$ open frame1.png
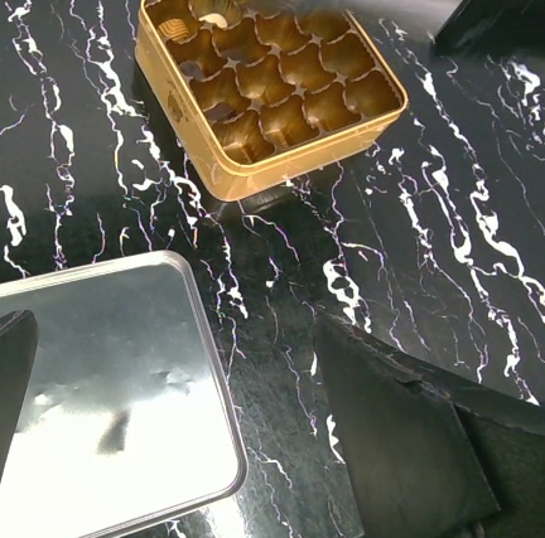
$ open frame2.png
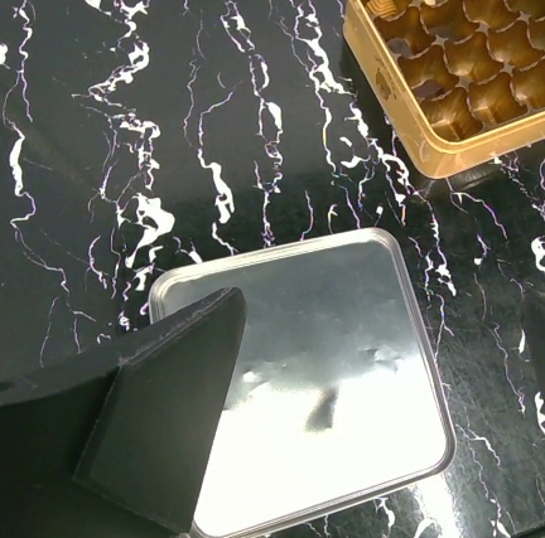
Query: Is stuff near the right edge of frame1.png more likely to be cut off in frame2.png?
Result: Yes.
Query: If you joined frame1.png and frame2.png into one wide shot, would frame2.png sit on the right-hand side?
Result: No.
